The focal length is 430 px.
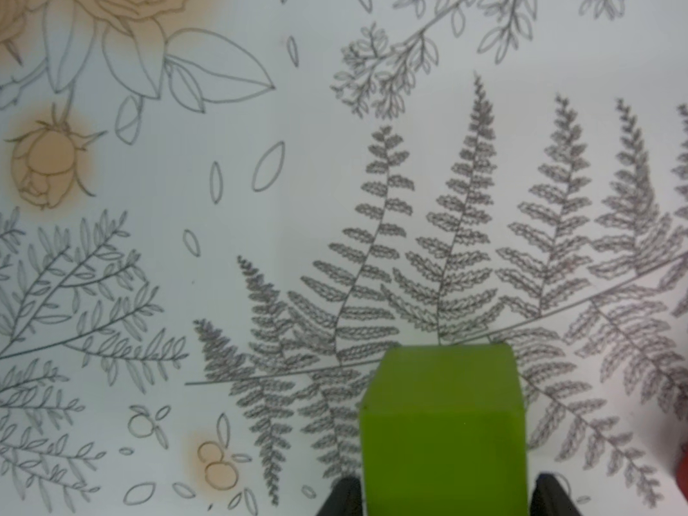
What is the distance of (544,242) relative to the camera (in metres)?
0.090

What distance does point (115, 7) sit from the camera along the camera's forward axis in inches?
4.38

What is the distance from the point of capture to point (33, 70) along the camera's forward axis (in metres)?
0.120

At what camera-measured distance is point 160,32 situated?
4.29 inches

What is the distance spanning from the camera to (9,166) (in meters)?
0.127

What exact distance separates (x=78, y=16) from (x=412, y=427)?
114mm

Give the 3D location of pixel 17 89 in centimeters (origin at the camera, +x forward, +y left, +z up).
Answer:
(12.2, 7.5, 3.8)

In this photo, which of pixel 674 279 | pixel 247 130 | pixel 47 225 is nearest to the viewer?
pixel 674 279

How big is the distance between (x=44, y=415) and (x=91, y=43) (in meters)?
0.092

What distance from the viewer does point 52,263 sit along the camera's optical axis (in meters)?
0.129

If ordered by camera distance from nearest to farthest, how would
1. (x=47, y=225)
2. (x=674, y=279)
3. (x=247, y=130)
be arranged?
(x=674, y=279), (x=247, y=130), (x=47, y=225)

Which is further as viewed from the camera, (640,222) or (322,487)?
(322,487)

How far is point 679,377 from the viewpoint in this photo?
0.086 m

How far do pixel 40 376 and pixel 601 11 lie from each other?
0.162m

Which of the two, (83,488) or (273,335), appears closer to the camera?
(273,335)

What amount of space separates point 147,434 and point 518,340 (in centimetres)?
10.0

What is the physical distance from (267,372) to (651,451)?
0.096 metres

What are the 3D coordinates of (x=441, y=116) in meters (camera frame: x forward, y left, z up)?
(0.093, -0.022, 0.029)

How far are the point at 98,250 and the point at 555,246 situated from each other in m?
0.112

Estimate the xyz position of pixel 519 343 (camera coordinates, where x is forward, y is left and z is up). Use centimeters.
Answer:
(9.6, -4.1, -1.9)

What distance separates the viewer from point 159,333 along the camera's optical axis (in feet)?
0.406

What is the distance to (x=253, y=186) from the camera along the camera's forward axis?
0.357 feet

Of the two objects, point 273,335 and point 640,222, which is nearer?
point 640,222
